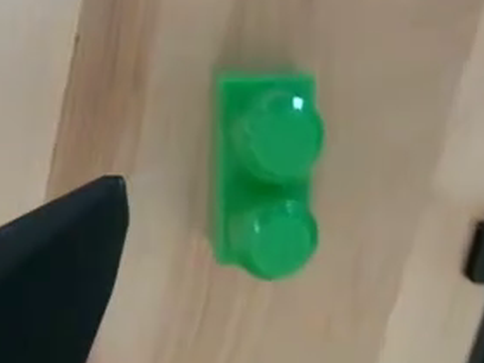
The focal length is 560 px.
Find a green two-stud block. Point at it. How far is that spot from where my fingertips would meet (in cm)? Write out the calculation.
Where the fingertips would meet: pixel (327, 198), depth ≈ 11.0 cm
Green two-stud block: pixel (270, 173), depth ≈ 16.6 cm
Ahead = object depth - fingertip depth = 16.6 - 11.0 = 5.6 cm
Right of the fingertips ≈ -1.2 cm
Down from the fingertips ≈ 0.3 cm
Straight-line distance = √(ahead² + right² + down²) = √(5.6² + (-1.2)² + 0.3²) = 5.7 cm
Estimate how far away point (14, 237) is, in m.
0.07
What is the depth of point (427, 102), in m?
0.22
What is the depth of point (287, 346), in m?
0.22
